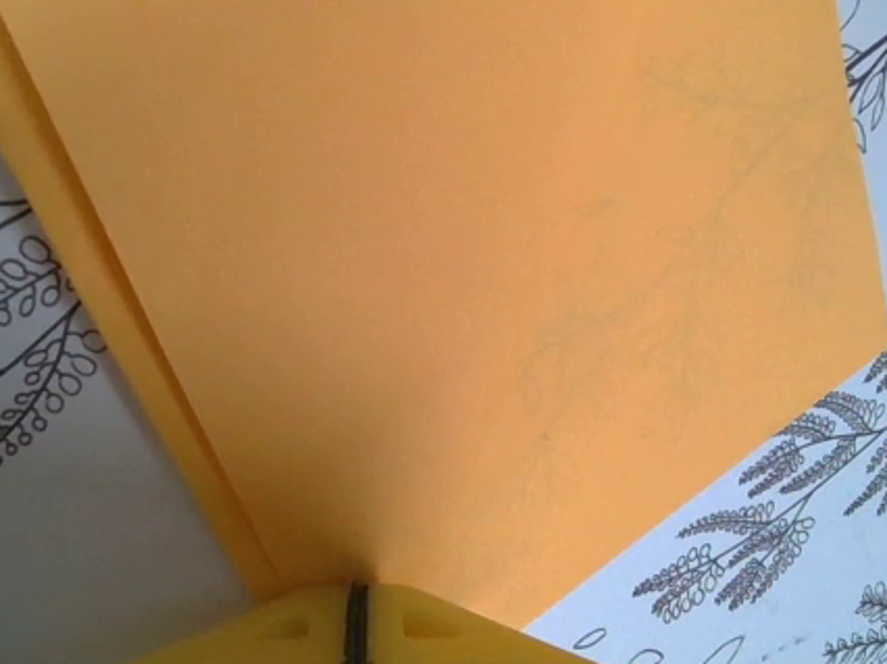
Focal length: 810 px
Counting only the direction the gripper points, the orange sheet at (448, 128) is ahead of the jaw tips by 15 mm.
